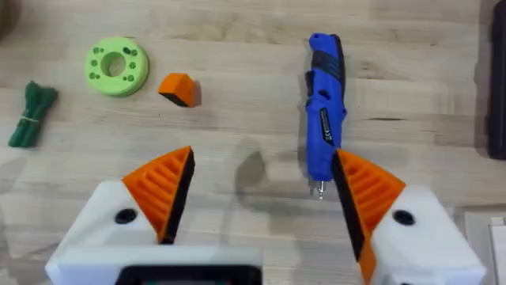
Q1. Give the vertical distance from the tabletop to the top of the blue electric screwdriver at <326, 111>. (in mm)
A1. Its top is 45 mm up.

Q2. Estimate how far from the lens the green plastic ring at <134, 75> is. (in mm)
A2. I'd estimate 417 mm.

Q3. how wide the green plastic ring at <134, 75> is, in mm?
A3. Approximately 91 mm.

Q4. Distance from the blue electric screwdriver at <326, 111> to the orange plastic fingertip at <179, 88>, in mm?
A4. About 193 mm apart.

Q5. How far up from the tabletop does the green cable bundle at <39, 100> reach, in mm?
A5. It stands 28 mm high.

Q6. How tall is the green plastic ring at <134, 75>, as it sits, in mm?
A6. It's 24 mm tall.

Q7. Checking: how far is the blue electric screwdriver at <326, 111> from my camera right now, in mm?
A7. 379 mm.

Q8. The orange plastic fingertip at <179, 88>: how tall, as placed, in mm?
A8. It stands 74 mm high.

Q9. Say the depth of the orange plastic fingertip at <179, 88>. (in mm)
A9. Roughly 371 mm from the viewpoint.

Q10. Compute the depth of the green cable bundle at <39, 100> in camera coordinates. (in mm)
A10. Roughly 422 mm from the viewpoint.

